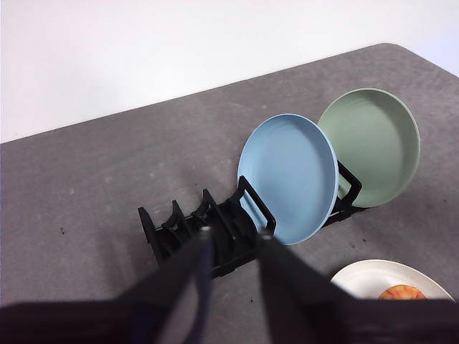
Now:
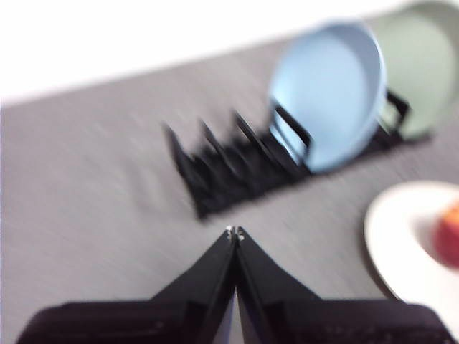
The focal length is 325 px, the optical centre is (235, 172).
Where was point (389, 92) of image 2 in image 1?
[343, 169]
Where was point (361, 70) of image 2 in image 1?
[319, 164]
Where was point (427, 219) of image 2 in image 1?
[375, 295]
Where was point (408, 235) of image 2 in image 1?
hidden
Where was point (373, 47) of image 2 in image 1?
[328, 150]
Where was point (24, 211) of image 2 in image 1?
out of view
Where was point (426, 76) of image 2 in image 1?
[375, 157]
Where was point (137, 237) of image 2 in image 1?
hidden
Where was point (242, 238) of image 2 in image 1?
on the gripper
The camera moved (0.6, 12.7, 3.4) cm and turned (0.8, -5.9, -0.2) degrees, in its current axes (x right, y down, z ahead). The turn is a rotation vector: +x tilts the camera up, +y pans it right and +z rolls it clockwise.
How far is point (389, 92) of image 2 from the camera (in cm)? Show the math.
Match in image 1: (343, 169)
Lens distortion: small
Corrected for the turn = (343, 169) rotated by (-0.8, 5.9, 0.2) degrees = (382, 174)
Parallax in y = 174 - 92 = 82 px
Pixels from centre = 174 - 172 = 2 px
Depth = (focal length · move down - pixels from centre · move ahead) / parallax = (325 · 12.7 - 2 · 3.4) / 82 = (4127.5 - 6.8) / 82 = 4120.7 / 82 = 50.3 cm
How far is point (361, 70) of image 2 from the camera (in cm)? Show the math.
Match in image 1: (319, 164)
Lens distortion: small
Corrected for the turn = (319, 164) rotated by (-0.8, 5.9, 0.2) degrees = (356, 169)
Parallax in y = 169 - 70 = 99 px
Pixels from centre = 169 - 172 = -3 px
Depth = (focal length · move down - pixels from centre · move ahead) / parallax = (325 · 12.7 - (-3) · 3.4) / 99 = (4127.5 - (-10.2)) / 99 = 4137.7 / 99 = 41.8 cm
